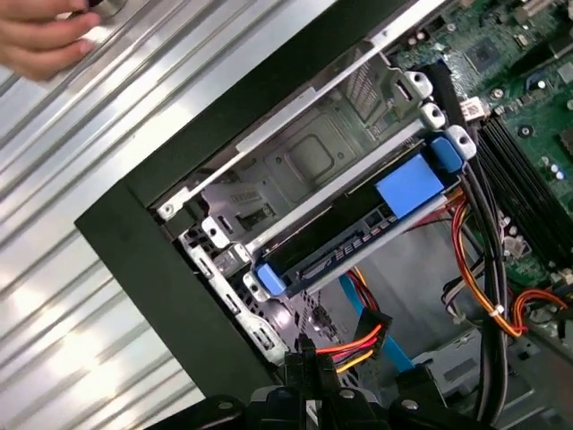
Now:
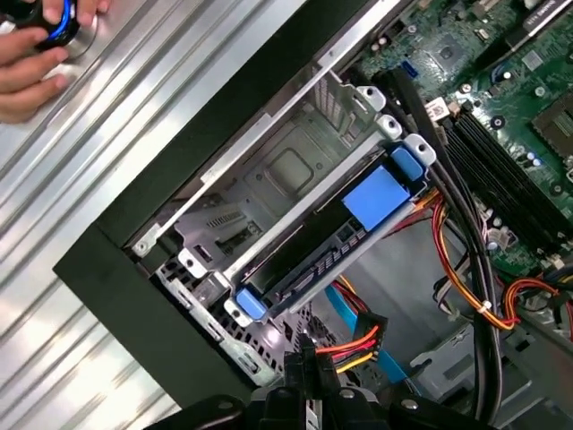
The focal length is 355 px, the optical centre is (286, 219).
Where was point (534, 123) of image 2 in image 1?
[562, 135]
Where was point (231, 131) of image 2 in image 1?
[274, 100]
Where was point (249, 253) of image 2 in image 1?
[272, 229]
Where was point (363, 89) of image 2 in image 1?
[410, 74]
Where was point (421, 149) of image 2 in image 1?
[461, 141]
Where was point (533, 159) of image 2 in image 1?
[556, 172]
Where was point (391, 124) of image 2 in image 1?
[435, 113]
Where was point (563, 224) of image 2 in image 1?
out of view
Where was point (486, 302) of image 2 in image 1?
[499, 306]
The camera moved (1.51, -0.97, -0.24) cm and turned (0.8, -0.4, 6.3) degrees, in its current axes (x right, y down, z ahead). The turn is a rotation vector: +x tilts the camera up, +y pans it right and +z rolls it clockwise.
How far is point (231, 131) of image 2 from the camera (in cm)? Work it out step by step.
Match in image 1: (274, 100)
Lens distortion: small
Without the rotation = (274, 100) rotated by (-0.8, 0.4, -6.3) degrees = (264, 107)
Disparity in x = 264 - 231 = 33 px
Pixels from centre = 264 - 286 = -22 px
Depth = (focal length * move right - pixels from centre * move ahead) / disparity = (355 * 1.51 - (-22) * (-0.24)) / 33 = (536.05 - 5.28) / 33 = 530.77 / 33 = 16.1 cm
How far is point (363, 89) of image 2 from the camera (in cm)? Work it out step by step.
Match in image 1: (410, 74)
Lens distortion: small
Without the rotation = (410, 74) rotated by (-0.8, 0.4, -6.3) degrees = (396, 67)
Disparity in x = 396 - 363 = 33 px
Pixels from centre = 396 - 286 = 110 px
Depth = (focal length * move right - pixels from centre * move ahead) / disparity = (355 * 1.51 - 110 * (-0.24)) / 33 = (536.05 - (-26.4)) / 33 = 562.45 / 33 = 17.0 cm
